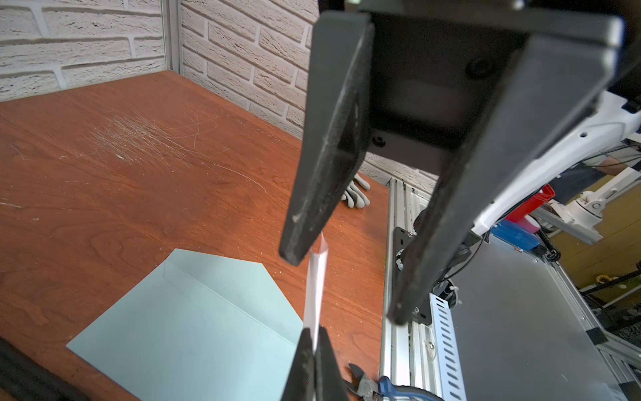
(1) So how far away from us is the light blue-grey paper envelope at column 194, row 312 in this picture? Roughly is fine.
Solution: 27 cm
(2) what depth is point column 435, row 298 at
Roughly is fine.
Solution: 43 cm
(3) Depth to point column 365, row 252, please. Roughly is fine.
Solution: 45 cm
(4) Need to know how much deeper point column 342, row 252 is than point column 392, row 386. Roughly is fine.
Solution: 14 cm
(5) Report the depth value at point column 94, row 34. Roughly is fine.
Solution: 49 cm
(6) Length of the straight line joining point column 63, row 74 and the light blue-grey paper envelope at column 194, row 312? Roughly is fine.
Solution: 56 cm
(7) I want to know how far point column 435, row 298 is from point column 94, row 34. Roughly is fine.
Solution: 87 cm
(8) Is point column 481, row 168 or point column 63, row 74 the nearer one?
Solution: point column 481, row 168
